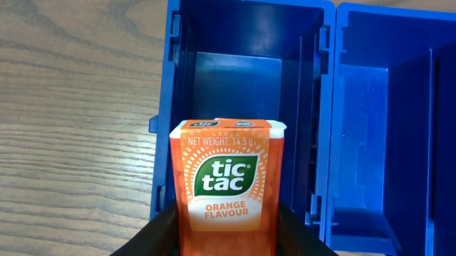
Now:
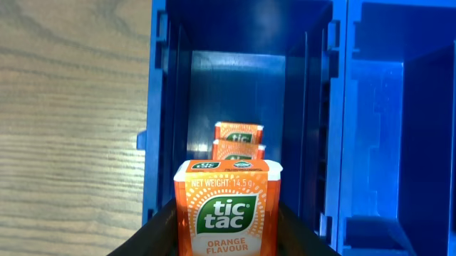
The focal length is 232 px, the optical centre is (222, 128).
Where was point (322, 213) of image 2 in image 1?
[313, 193]
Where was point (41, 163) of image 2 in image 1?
[49, 152]
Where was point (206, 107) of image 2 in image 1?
[208, 104]
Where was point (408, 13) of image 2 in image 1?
[388, 23]
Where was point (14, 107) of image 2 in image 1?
[26, 99]
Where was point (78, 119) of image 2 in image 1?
[87, 112]
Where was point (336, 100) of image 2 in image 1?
[326, 94]
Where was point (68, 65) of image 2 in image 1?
[80, 60]
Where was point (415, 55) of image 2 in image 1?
[397, 61]
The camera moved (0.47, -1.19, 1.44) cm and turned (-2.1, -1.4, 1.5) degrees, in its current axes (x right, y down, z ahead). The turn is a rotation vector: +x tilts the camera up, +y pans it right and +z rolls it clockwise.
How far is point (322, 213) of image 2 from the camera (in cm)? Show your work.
In image 1: (313, 193)
Lens distortion: small
With the camera's turn undone = (313, 193) rotated by (2.1, 1.4, -1.5) degrees = (320, 182)
Shift in y = 182 − 213 = -31 px
Pixels from centre = 182 − 128 = 54 px
Depth = (focal length × move down − pixels from centre × move ahead) ÷ shift = (232 × (-1.19) − 54 × 1.44) ÷ (-31) = (-276.08 − 77.76) ÷ (-31) = -353.84 ÷ (-31) = 11.4 cm
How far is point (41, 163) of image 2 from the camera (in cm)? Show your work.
In image 1: (49, 152)
Lens distortion: small
With the camera's turn undone = (49, 152) rotated by (2.1, 1.4, -1.5) degrees = (59, 147)
Shift in x = 59 − 41 = 18 px
Pixels from centre = 59 − 222 = -163 px
Depth = (focal length × move right − pixels from centre × move ahead) ÷ shift = (232 × 0.47 − (-163) × 1.44) ÷ 18 = (109.04 − (-234.72)) ÷ 18 = 343.76 ÷ 18 = 19.1 cm
